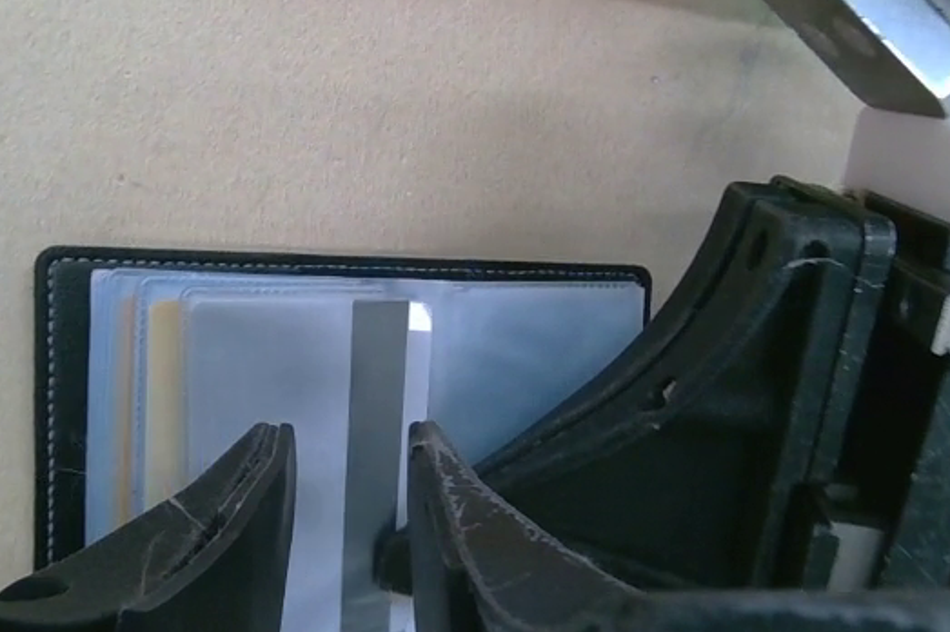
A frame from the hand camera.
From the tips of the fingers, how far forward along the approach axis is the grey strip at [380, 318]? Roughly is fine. 48mm.
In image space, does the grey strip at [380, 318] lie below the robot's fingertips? No.
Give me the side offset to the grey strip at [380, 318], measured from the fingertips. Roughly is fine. 6mm right.
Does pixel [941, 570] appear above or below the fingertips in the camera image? Below.
